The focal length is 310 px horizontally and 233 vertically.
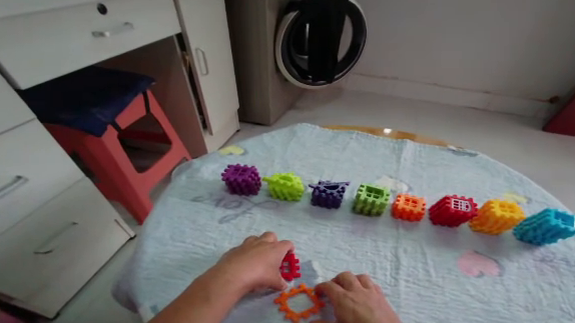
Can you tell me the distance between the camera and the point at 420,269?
0.437 m

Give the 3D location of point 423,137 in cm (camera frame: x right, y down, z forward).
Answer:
(81.9, -19.2, 180.9)

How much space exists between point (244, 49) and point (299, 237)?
43.32 inches

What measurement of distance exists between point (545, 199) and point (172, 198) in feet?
2.422

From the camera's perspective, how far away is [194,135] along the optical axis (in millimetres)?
1226

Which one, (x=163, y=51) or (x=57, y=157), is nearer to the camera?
(x=57, y=157)

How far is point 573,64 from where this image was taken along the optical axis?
1574 mm

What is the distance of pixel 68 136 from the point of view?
0.811 meters

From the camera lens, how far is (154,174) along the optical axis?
101.2 cm

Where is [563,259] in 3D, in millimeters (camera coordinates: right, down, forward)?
(475, 222, 457)

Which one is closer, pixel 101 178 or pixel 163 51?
pixel 101 178

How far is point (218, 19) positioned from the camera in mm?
1089

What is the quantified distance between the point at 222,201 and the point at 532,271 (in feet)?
1.782

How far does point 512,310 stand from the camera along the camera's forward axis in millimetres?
377

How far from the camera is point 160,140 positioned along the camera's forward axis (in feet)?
3.701

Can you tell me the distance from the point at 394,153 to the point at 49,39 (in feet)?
2.259

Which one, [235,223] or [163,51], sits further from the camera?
[163,51]

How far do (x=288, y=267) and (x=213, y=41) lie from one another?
977mm

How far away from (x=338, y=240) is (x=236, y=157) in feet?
1.045

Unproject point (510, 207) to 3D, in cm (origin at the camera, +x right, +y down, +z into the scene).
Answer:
(37.6, 10.1, 47.4)

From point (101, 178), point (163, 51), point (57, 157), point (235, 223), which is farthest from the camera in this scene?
point (163, 51)

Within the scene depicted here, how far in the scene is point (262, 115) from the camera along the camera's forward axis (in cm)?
150.5

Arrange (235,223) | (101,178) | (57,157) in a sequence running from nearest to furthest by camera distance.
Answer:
1. (235,223)
2. (57,157)
3. (101,178)
